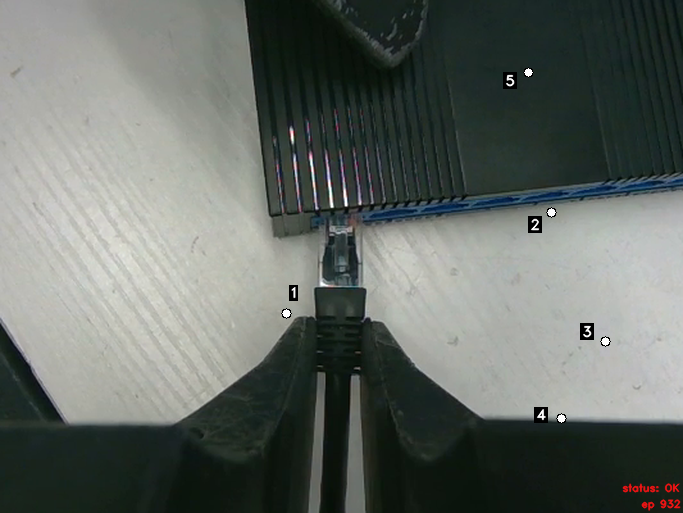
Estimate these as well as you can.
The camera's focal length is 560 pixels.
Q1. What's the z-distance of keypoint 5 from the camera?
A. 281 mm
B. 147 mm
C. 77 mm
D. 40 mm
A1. B

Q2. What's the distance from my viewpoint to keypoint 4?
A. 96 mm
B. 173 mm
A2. B

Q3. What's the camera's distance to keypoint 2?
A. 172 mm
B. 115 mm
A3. A

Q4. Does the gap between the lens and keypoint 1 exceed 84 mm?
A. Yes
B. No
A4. A

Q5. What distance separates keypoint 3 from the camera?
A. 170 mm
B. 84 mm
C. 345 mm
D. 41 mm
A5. A

